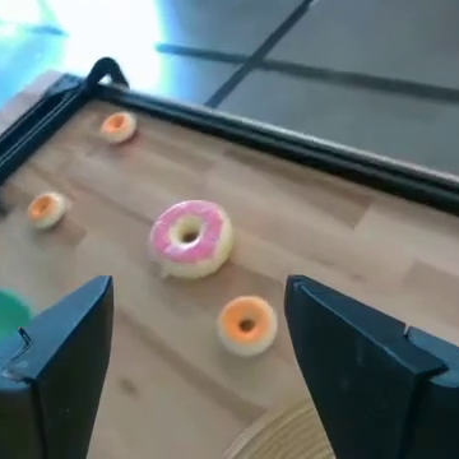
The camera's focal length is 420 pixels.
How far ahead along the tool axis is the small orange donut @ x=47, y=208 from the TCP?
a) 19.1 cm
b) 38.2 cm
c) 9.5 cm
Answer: b) 38.2 cm
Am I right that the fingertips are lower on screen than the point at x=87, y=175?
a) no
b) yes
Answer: b) yes
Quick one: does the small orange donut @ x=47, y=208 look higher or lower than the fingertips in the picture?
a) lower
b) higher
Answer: b) higher
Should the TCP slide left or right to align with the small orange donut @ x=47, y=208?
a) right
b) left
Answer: b) left
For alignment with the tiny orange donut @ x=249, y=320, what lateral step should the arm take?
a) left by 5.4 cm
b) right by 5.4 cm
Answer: b) right by 5.4 cm
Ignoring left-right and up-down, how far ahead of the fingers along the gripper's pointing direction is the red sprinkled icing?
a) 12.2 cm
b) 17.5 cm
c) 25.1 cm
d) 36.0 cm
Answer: c) 25.1 cm
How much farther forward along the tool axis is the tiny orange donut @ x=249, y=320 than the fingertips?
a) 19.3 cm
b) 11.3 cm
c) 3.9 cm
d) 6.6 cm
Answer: a) 19.3 cm
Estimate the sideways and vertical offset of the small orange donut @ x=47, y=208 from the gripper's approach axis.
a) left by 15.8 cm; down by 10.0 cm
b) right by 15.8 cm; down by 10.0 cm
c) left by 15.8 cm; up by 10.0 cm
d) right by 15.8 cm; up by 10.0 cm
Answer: a) left by 15.8 cm; down by 10.0 cm
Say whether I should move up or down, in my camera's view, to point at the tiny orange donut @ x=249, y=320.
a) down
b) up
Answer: a) down
